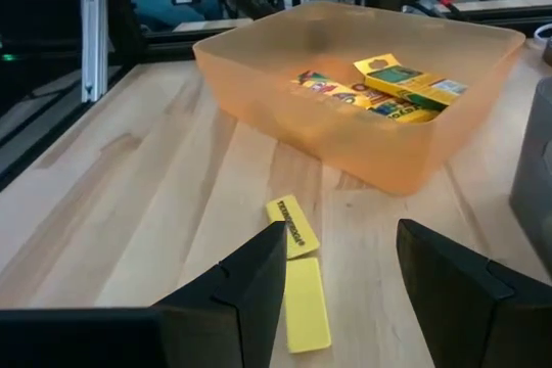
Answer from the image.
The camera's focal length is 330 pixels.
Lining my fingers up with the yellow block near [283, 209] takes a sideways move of 0.033 meters to the left.
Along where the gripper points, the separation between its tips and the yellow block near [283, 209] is 0.110 meters.
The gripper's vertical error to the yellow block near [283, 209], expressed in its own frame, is 0.042 meters down.
